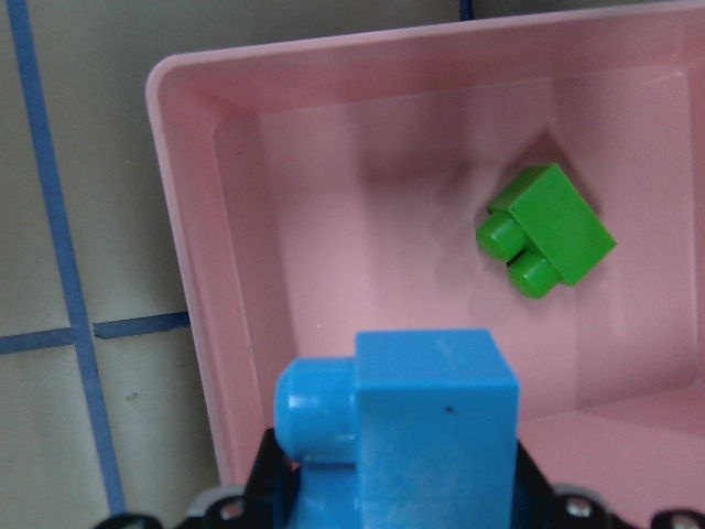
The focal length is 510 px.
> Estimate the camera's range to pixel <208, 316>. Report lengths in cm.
The depth is 21.3 cm.
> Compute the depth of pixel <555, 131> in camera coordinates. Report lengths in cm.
About 31.7 cm.
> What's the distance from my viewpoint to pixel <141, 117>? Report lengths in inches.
Roughly 11.2 in from the viewpoint.
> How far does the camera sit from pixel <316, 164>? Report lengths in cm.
About 29.9 cm from the camera.
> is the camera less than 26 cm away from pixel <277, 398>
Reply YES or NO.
YES
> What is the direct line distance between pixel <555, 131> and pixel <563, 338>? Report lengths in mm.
Just about 135 mm.
